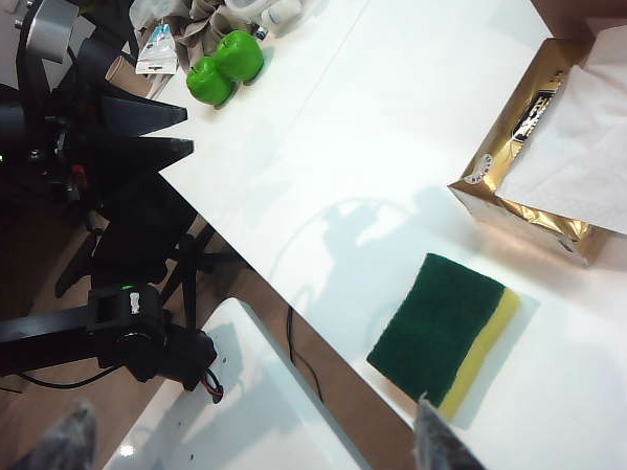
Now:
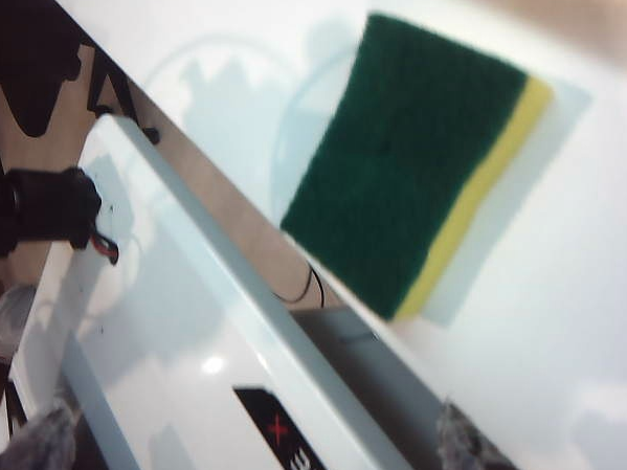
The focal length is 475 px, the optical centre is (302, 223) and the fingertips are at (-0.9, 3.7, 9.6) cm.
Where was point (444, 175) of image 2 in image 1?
[465, 332]
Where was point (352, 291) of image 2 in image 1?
[410, 397]
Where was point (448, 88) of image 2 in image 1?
[466, 289]
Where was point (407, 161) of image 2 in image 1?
[445, 325]
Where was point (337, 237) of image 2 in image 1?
[403, 364]
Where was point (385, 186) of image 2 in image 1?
[432, 337]
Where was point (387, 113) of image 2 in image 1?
[435, 300]
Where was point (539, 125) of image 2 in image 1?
[515, 313]
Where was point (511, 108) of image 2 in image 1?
[497, 299]
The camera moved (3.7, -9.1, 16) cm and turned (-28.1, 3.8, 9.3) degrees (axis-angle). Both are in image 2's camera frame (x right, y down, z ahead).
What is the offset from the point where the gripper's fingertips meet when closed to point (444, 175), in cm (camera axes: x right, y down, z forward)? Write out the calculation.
In image 1: (465, 332)
Lens distortion: small
Without the rotation = (465, 332) rotated by (28.1, -3.8, -9.3) degrees = (429, 69)
Shift in y = 69 − 175 = -106 px
Pixels from centre = 69 − 223 = -154 px
Depth = (focal length × move down − pixels from centre × move ahead) ÷ shift = (475 × (-9.1) − (-154) × 16) ÷ (-106) = (-4322.5 − (-2464)) ÷ (-106) = -1858.5 ÷ (-106) = 17.5 cm
Right of the camera = (x − centre x) × depth ÷ focal length = (444 − 302) × 17.5 ÷ 475 = 5.2 cm
Down from the camera = (y − centre y) × depth ÷ focal length = (175 − 223) × 17.5 ÷ 475 = -1.8 cm
From the fingertips = (right, down, depth) − fingertips = (5.2, -1.8, 17.5) − (-0.9, 3.7, 9.6) = (6.1, -5.5, 7.9) cm
Between the fingers? no
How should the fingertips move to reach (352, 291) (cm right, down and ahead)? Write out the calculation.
In image 1: (410, 397)
Lens distortion: small
Without the rotation = (410, 397) rotated by (28.1, -3.8, -9.3) degrees = (379, 141)
Shift in y = 141 − 291 = -150 px
Pixels from centre = 141 − 223 = -82 px
Depth = (focal length × move down − pixels from centre × move ahead) ÷ shift = (475 × (-9.1) − (-82) × 16) ÷ (-150) = (-4322.5 − (-1312)) ÷ (-150) = -3010.5 ÷ (-150) = 20.1 cm
Right of the camera = (x − centre x) × depth ÷ focal length = (352 − 302) × 20.1 ÷ 475 = 2.1 cm
Down from the camera = (y − centre y) × depth ÷ focal length = (291 − 223) × 20.1 ÷ 475 = 2.9 cm
From the fingertips = (right, down, depth) − fingertips = (2.1, 2.9, 20.1) − (-0.9, 3.7, 9.6) = (3.0, -0.8, 10.5) cm
Between the fingers? no
